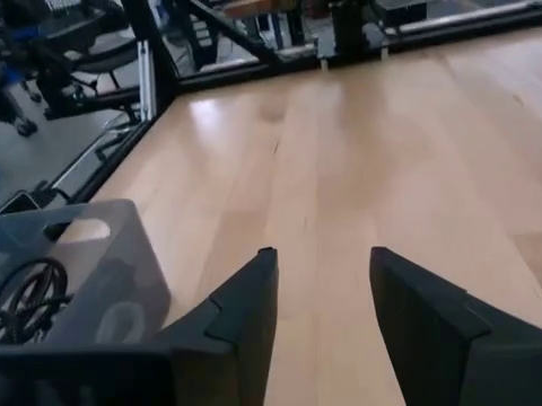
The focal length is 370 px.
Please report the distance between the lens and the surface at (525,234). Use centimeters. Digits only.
24.6
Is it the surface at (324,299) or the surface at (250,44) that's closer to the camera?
surface at (324,299)
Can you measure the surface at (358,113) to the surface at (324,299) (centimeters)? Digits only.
30.4
